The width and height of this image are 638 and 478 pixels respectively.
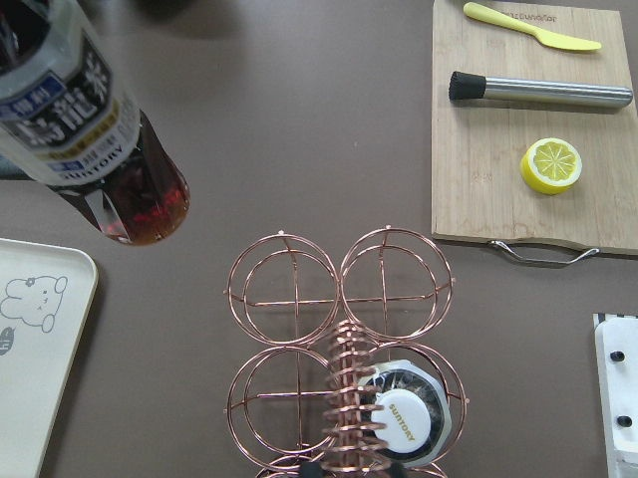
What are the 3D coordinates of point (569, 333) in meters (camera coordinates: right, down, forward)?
(0.256, 0.094, 0.474)

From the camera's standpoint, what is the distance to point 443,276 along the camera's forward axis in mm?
494

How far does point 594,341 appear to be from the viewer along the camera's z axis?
0.47m

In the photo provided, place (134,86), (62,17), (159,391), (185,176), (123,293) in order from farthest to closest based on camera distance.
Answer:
(134,86), (185,176), (123,293), (159,391), (62,17)

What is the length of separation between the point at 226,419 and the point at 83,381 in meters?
0.15

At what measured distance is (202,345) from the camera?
1.539ft

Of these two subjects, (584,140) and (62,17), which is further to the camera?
(584,140)

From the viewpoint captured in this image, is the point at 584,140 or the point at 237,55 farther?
the point at 237,55

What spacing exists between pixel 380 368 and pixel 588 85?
1.424 feet

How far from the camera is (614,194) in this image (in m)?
0.52

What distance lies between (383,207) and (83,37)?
0.37 metres

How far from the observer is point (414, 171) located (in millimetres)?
533

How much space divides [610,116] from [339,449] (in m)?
0.51

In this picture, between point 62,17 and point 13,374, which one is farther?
point 13,374

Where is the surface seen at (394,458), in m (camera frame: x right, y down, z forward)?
(0.053, 0.153, 0.326)

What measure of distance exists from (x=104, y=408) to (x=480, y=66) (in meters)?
0.57

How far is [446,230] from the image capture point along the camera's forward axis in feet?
1.64

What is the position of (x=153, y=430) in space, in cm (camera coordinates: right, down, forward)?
(-15.9, 18.1, 44.3)

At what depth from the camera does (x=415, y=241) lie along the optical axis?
506 mm

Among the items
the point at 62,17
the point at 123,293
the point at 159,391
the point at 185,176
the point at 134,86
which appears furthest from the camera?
the point at 134,86

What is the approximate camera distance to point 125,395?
45.3 cm

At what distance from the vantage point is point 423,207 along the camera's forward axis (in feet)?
1.70

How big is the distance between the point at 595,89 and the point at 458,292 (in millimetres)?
292
